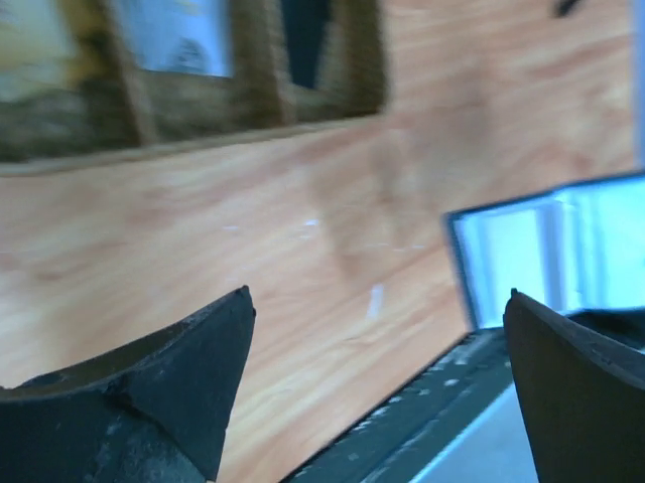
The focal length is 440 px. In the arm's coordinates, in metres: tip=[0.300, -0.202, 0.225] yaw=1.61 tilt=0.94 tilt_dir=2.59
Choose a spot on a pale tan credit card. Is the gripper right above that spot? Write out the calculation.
Pale tan credit card: at (8, 34)
Going straight down, the gripper lands at: (199, 231)
Error right in the picture ≈ -0.097 m
Error up in the picture ≈ 0.112 m
Picture right, in the arm's axes = (cos(yaw), sin(yaw)) = (cos(1.61), sin(1.61)) = (-0.039, 0.999)
Picture up, in the arm's axes = (-sin(yaw), cos(yaw)) = (-0.999, -0.039)
Move = error right · picture right + error up · picture up = -0.097 · (-0.039, 0.999) + 0.112 · (-0.999, -0.039) = (-0.108, -0.101) m
Goal = tip + move = (0.300, -0.202) + (-0.108, -0.101) = (0.192, -0.303) m
Length of the move = √((-0.108)² + (-0.101)²) = 0.148 m
Lined up (within 0.02 m)? 0.148 ≥ 0.02, so no
